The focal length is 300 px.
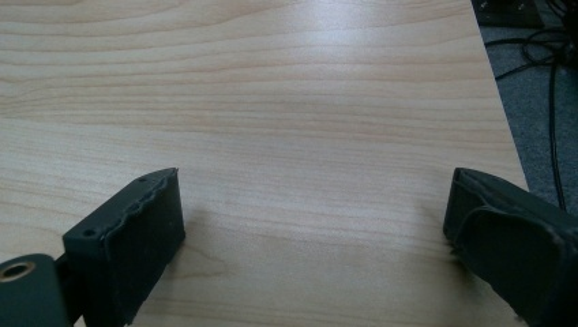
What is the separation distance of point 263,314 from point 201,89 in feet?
0.302

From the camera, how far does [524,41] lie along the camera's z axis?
115.7 centimetres

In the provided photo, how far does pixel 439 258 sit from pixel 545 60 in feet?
4.689

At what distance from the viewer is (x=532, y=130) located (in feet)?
3.175

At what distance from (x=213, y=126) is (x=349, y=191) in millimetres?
59

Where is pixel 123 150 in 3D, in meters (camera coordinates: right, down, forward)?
(-0.064, -0.005, 0.114)

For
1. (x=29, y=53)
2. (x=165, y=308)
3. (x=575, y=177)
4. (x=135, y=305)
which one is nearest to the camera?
(x=135, y=305)

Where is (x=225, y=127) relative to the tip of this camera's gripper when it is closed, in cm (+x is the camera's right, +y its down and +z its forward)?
(-3.4, -2.1, 0.6)

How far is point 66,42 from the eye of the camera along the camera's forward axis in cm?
14.2

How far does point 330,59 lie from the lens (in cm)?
13.6

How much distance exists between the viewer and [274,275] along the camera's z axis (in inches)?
3.67

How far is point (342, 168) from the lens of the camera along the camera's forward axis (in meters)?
0.110

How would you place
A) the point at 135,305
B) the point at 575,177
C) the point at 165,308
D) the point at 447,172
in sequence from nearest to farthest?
the point at 135,305 < the point at 165,308 < the point at 447,172 < the point at 575,177

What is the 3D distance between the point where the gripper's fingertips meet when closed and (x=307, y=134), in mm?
19

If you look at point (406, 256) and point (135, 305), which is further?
point (406, 256)

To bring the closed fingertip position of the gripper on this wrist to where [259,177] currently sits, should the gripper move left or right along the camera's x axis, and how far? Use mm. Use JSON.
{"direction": "left", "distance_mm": 19}

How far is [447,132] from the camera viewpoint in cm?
11.7

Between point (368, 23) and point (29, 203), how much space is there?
0.531ft

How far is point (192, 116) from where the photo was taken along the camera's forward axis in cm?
12.1

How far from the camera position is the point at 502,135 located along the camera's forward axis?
0.116m

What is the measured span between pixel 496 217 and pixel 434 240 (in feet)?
0.111

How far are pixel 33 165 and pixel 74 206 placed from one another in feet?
0.087

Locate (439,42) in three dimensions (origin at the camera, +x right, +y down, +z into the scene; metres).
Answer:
(0.072, -0.057, 0.140)

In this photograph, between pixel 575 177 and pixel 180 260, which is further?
pixel 575 177

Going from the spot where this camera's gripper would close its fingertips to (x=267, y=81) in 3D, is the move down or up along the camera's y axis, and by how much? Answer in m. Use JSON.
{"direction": "up", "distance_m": 0.043}

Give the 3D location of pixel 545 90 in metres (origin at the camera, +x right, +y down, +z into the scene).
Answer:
(0.911, -0.257, 1.041)

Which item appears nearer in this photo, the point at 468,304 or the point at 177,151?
the point at 468,304
